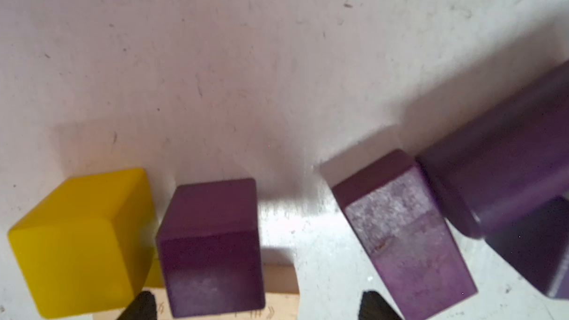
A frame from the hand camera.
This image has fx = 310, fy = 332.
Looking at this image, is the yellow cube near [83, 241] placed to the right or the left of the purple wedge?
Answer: Left
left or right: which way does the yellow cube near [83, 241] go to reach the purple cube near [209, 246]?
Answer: Right
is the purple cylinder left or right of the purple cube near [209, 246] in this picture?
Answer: Right
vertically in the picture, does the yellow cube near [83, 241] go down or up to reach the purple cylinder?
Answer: Up
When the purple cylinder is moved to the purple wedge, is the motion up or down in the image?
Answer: Down
